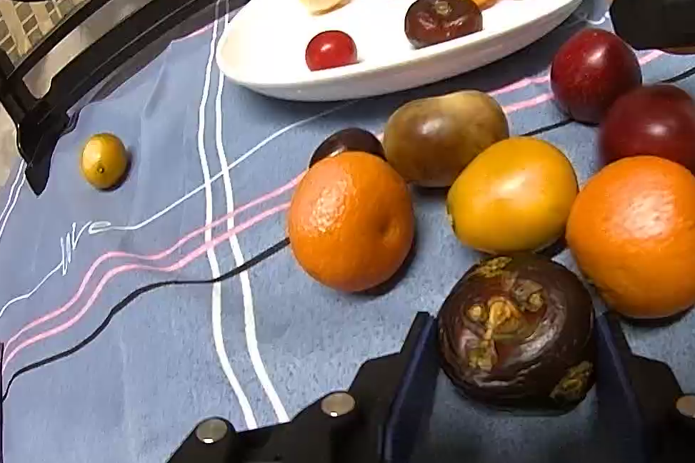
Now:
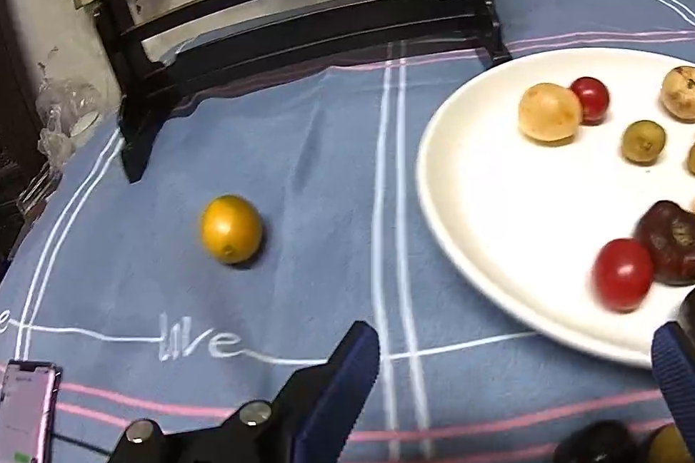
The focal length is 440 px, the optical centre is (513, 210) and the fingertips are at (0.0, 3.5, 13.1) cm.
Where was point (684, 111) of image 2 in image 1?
out of view
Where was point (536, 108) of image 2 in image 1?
out of view
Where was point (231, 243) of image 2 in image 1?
[102, 164]
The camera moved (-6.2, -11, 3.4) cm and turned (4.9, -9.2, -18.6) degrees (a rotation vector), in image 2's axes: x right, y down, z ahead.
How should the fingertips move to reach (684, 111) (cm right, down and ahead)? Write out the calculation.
In image 1: out of view, so can't triangulate
Depth ≈ 28.9 cm
Right of the camera ≈ 12.1 cm
Down from the camera ≈ -7.0 cm
Offset = (right, down, depth) - fingertips = (12.1, -7.0, 28.9) - (0.0, 3.5, 13.1) = (12.1, -10.5, 15.8) cm
If I closed now, would that point be between the fingertips? no
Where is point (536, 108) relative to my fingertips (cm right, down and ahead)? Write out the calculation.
In image 1: out of view, so can't triangulate
Depth ≈ 26.0 cm
Right of the camera ≈ 1.4 cm
Down from the camera ≈ -6.2 cm
Offset = (right, down, depth) - fingertips = (1.4, -6.2, 26.0) - (0.0, 3.5, 13.1) = (1.4, -9.7, 12.9) cm
If I closed now, would that point be between the fingertips? no
